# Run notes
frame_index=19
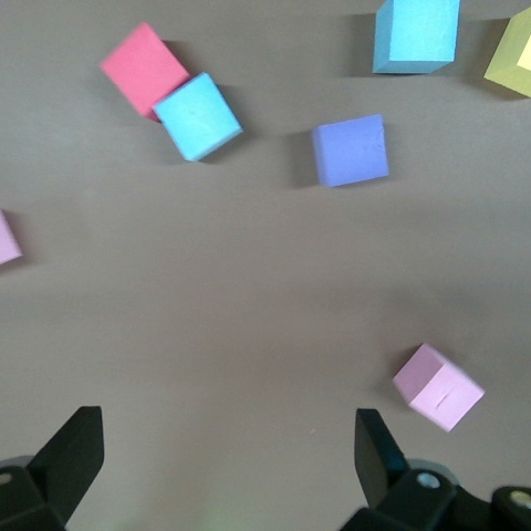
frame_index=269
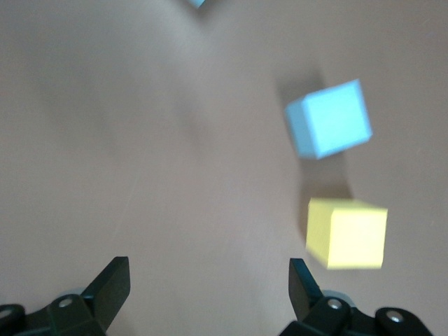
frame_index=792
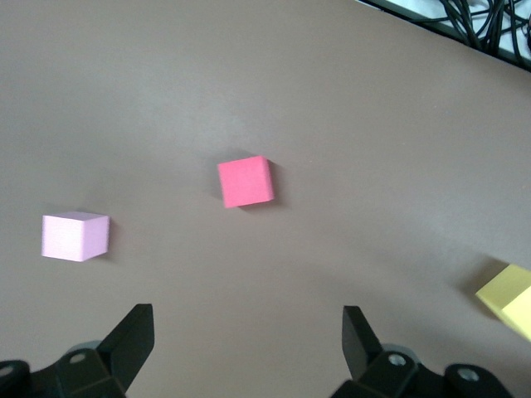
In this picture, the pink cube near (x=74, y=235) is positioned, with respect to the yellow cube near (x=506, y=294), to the left.
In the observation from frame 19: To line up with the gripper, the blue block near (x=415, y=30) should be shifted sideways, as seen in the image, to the left.
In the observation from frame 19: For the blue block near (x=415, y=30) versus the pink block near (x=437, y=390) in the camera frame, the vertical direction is up.
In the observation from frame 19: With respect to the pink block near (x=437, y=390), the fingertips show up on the left side of the frame.
